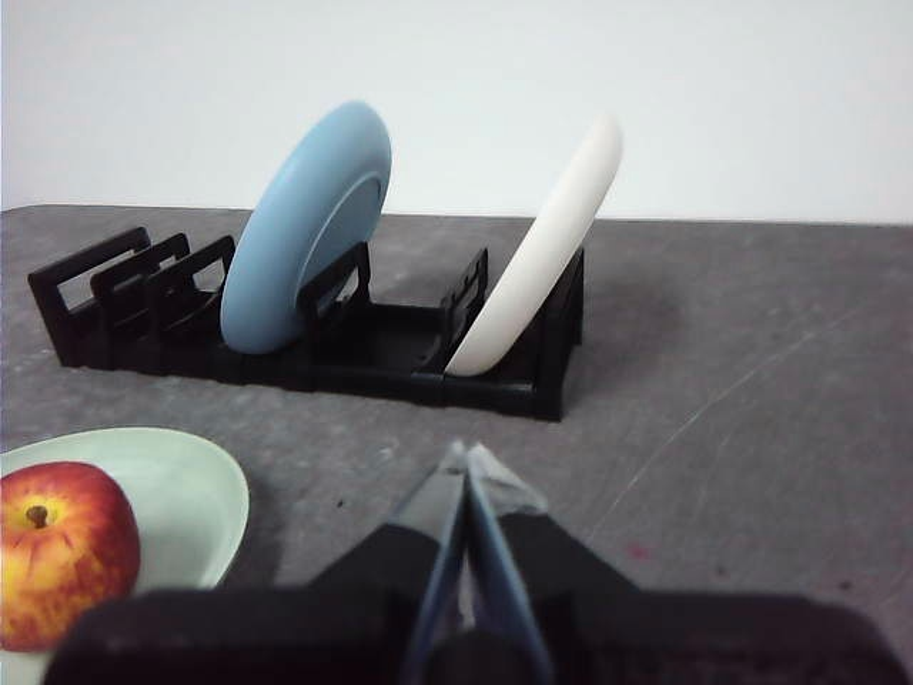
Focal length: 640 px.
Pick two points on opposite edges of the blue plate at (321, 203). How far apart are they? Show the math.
Real span ≈ 18.2 cm
Opposite edges: (229, 346), (380, 119)
Span in the image = sqrt((380 - 229)^2 + (346 - 119)^2) = 273 px
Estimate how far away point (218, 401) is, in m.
0.459
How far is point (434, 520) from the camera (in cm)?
9.7
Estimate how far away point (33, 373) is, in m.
0.509
